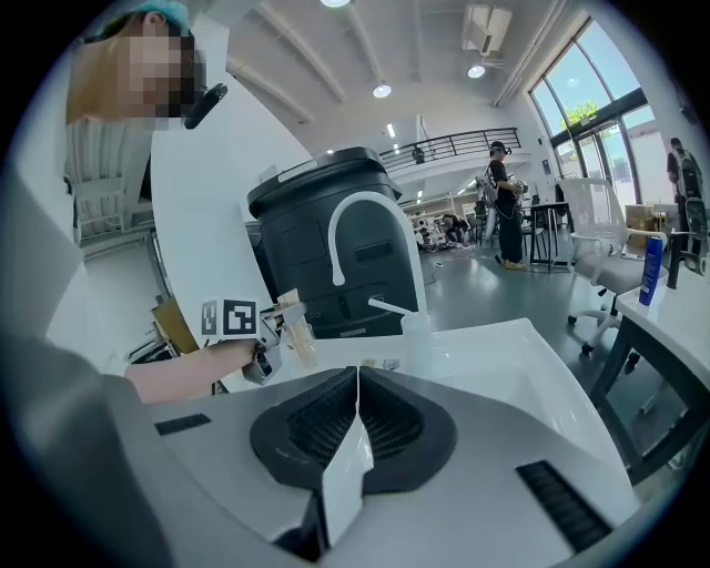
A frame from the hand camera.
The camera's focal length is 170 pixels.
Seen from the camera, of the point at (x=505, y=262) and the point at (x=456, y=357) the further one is the point at (x=505, y=262).
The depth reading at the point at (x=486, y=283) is one hundred ninety-five centimetres.
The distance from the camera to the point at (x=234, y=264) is forty-five centimetres.
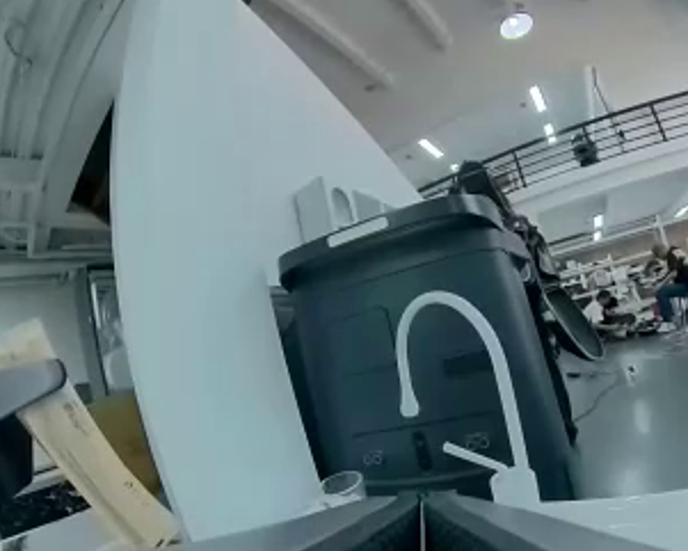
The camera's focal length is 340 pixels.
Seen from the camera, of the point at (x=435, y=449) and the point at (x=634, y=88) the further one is the point at (x=634, y=88).
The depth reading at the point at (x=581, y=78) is four hundred twenty-four centimetres.
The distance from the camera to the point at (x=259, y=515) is fifty-eight centimetres.
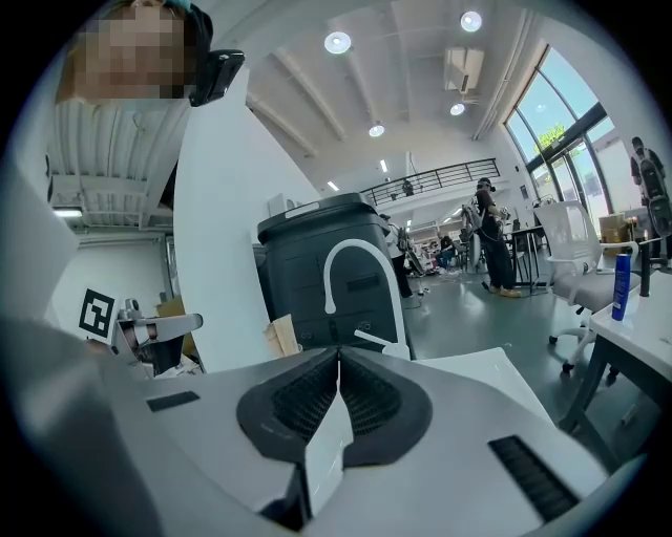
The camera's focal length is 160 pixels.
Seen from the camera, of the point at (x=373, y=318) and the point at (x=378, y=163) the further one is the point at (x=378, y=163).
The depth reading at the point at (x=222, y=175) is forty-eight centimetres.
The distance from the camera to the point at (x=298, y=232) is fifty-nine centimetres.
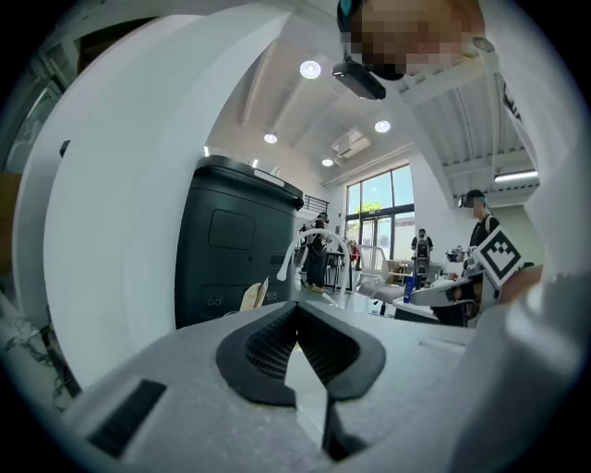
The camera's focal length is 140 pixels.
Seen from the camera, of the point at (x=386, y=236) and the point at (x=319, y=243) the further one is the point at (x=386, y=236).
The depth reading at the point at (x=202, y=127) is twenty-nine centimetres.
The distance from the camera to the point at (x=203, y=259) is forty centimetres.
